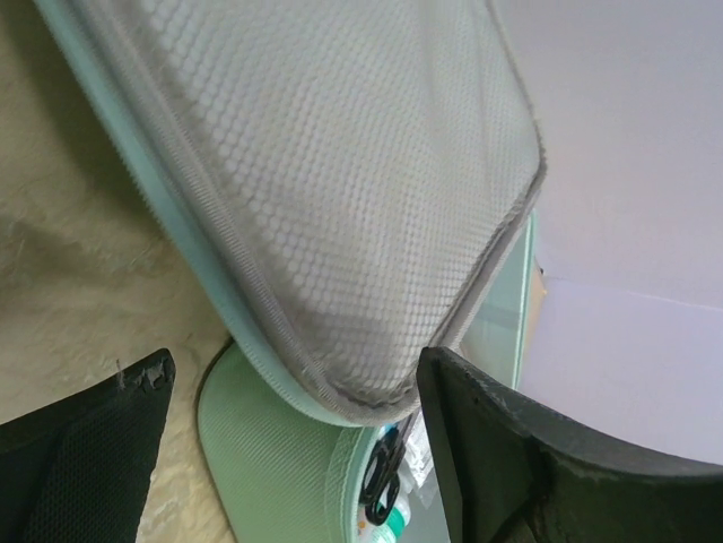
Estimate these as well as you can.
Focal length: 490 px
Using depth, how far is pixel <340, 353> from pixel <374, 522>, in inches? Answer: About 7.0 inches.
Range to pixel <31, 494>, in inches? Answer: About 2.9 inches.
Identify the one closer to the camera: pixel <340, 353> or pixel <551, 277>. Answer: Pixel <340, 353>.
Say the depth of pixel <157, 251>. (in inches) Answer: About 7.0 inches.
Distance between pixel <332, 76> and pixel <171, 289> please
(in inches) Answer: About 4.0 inches.
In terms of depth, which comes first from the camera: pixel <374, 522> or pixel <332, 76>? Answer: Pixel <332, 76>.
